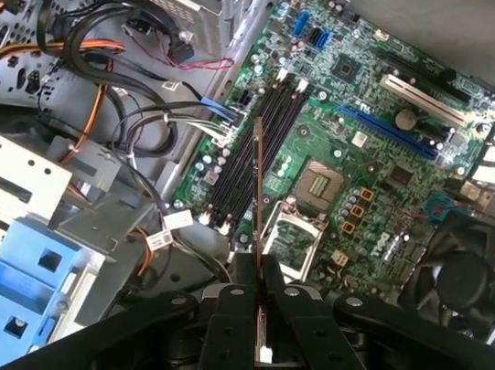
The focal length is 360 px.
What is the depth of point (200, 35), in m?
0.28
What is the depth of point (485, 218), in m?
0.31
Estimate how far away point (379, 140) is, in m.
0.35
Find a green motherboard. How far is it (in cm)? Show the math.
Position in the image: (362, 157)
Edges: (234, 88), (429, 199)
Size in the image = √((429 - 234)² + (199 - 88)²) = 224 px
Physical size ≈ 22.2 cm
Distance = focal length · physical size / size in the image = 360 · 22.2 / 224 = 35.7 cm
